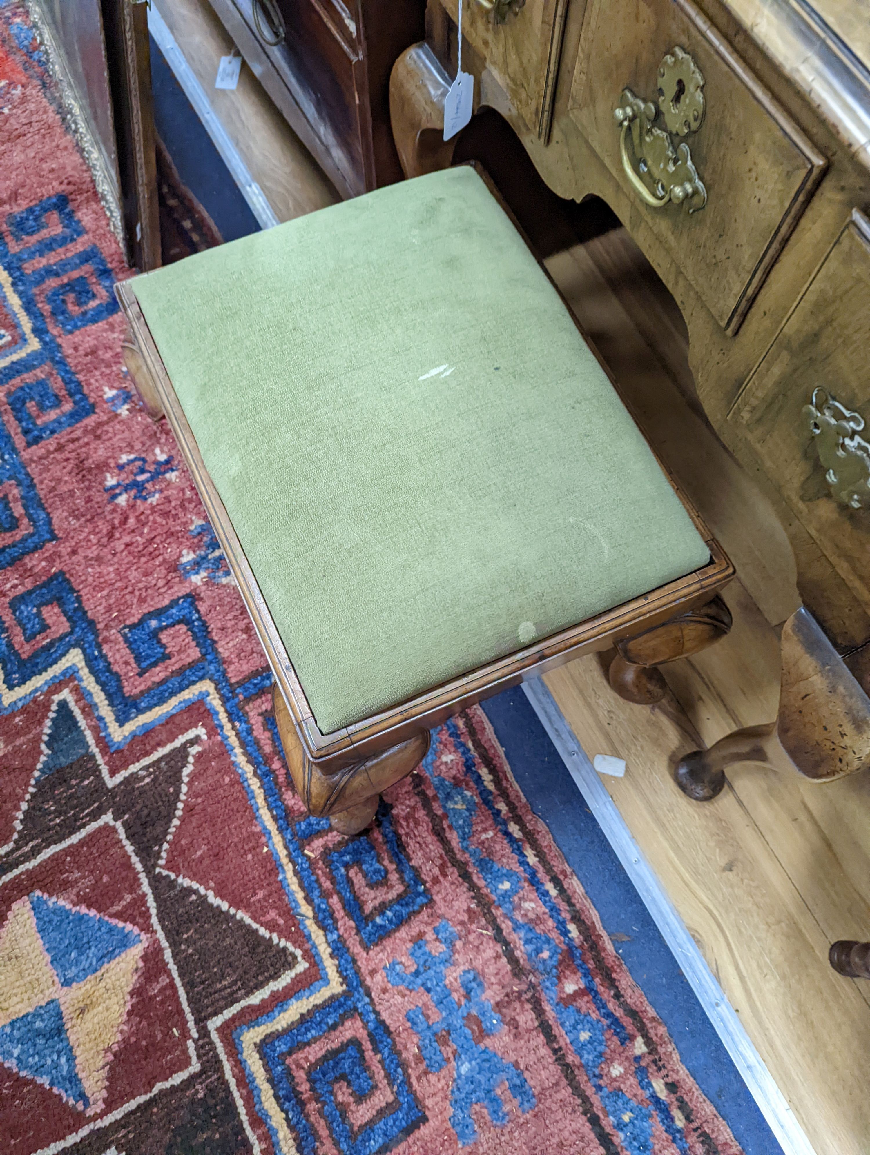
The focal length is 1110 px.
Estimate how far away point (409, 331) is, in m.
0.901
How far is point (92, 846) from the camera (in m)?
1.150
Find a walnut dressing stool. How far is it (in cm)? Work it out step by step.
Position in the image: (414, 476)
Opposite edges: (266, 236), (631, 698)
Apparent size = sqrt((631 - 266)^2 + (698 - 236)^2) = 589 px
Physical size ≈ 46.0 cm
Distance from the camera = focal length * physical size / apparent size = 1110 * 46.0 / 589 = 86.7 cm
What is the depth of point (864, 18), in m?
0.638
